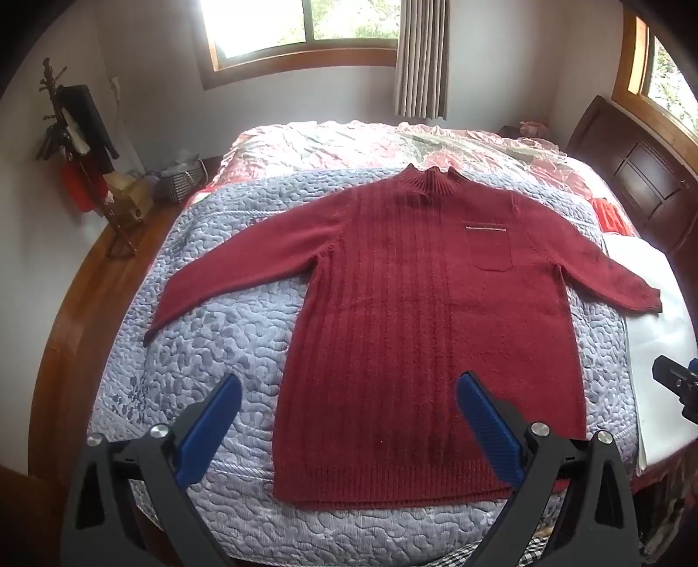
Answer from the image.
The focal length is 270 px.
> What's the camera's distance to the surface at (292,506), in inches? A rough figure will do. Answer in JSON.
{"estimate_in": 10}
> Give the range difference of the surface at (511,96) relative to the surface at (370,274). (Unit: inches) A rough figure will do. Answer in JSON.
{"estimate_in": 33}
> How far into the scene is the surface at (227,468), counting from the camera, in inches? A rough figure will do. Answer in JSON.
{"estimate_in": 11}
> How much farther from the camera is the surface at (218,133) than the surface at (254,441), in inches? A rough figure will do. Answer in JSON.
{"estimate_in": 55}
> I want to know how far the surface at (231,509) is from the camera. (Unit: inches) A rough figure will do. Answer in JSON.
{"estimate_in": 10}
